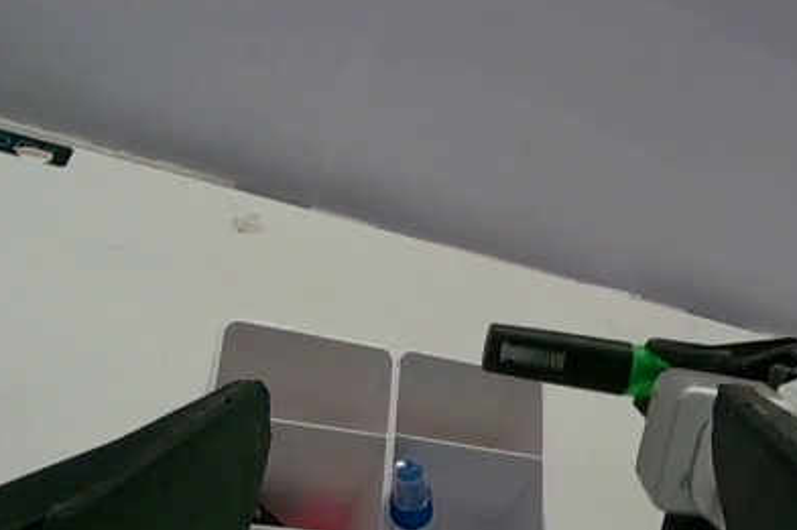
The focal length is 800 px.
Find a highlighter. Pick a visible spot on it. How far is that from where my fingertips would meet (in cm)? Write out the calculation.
Where the fingertips would meet: pixel (486, 400), depth ≈ 14.9 cm
Highlighter: pixel (572, 360), depth ≈ 39.2 cm
Ahead = object depth - fingertip depth = 39.2 - 14.9 = 24.3 cm
Right of the fingertips ≈ 3.3 cm
Down from the fingertips ≈ 0.8 cm
Straight-line distance = √(ahead² + right² + down²) = √(24.3² + 3.3² + 0.8²) = 24.5 cm
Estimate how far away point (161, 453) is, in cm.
10.6
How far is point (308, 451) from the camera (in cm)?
42.6
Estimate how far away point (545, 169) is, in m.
0.837
